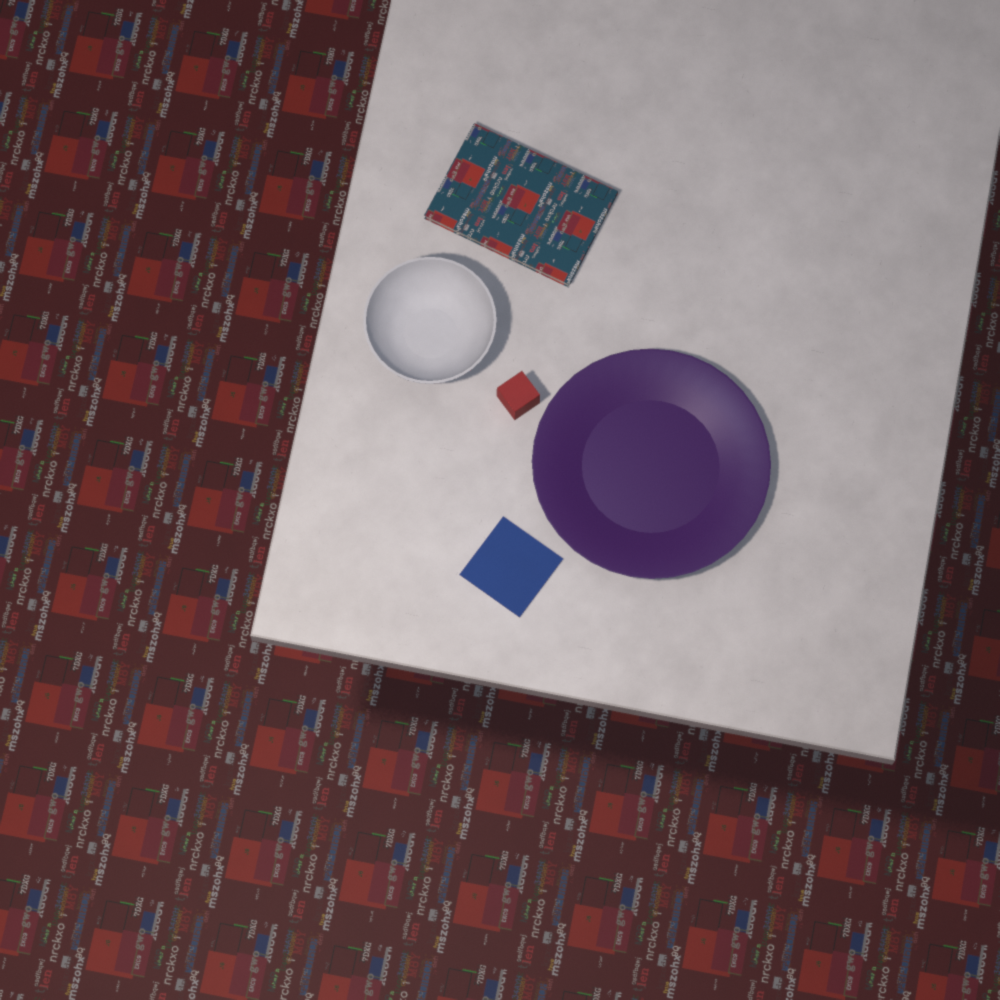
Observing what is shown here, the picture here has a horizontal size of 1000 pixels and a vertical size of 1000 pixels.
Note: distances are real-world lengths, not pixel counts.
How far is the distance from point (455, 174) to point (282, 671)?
949 mm

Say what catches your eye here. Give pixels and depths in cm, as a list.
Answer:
- block (518, 395): 373.1 cm
- bowl (429, 320): 378.7 cm

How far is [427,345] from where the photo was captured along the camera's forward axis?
3.779 metres

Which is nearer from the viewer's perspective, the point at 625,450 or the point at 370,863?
the point at 625,450

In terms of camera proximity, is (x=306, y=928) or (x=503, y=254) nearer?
(x=503, y=254)

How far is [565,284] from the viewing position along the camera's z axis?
380.2 cm

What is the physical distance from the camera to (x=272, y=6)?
15.632 ft

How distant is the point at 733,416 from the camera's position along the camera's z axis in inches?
147.60

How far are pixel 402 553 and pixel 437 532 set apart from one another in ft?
0.151

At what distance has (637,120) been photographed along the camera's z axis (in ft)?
12.651

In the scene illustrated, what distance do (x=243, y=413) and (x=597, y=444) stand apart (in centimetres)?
97.7

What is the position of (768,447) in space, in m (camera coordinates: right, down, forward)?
(0.303, -0.059, 3.734)

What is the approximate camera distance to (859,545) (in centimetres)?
372.4

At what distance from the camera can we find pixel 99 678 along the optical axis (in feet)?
14.785

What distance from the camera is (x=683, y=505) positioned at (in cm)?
373.1

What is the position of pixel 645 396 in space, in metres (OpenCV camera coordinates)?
(0.165, -0.118, 3.763)

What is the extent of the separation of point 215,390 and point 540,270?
938 mm
